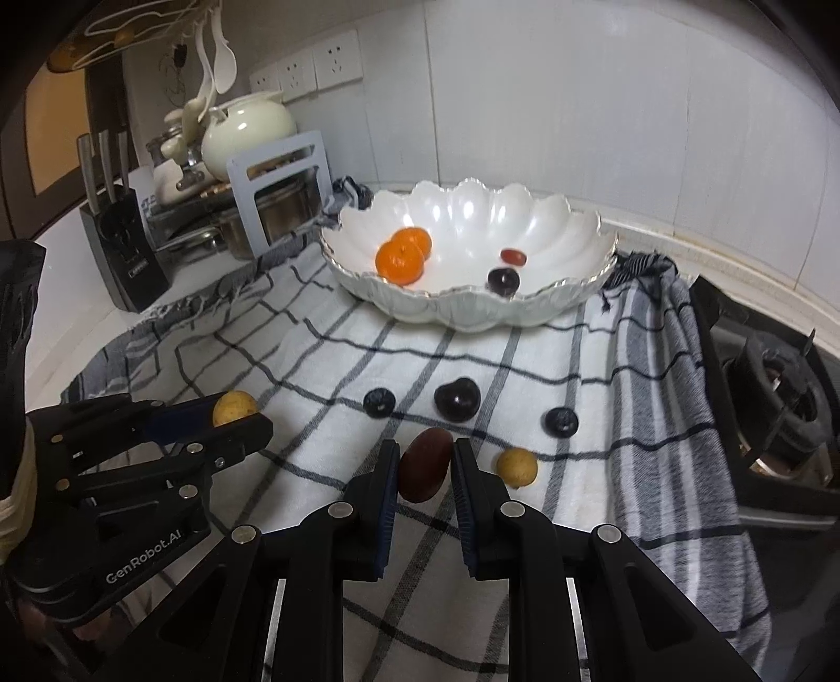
Any idea how wide the dark fruit @ (459, 398) is? I need it in mm. Just the number.
=> 28
Report the point-to-point distance between the dark fruit @ (459, 398) and the scalloped white bowl @ (471, 221). I need it in mm. Just the number.
=> 278
Please report the distance between the lens and the yellow fruit @ (234, 406). I need it in mm. Just the number.
=> 139
Ranking the scalloped white bowl and the checked cloth by distance from the camera, which comes out farther?
=> scalloped white bowl
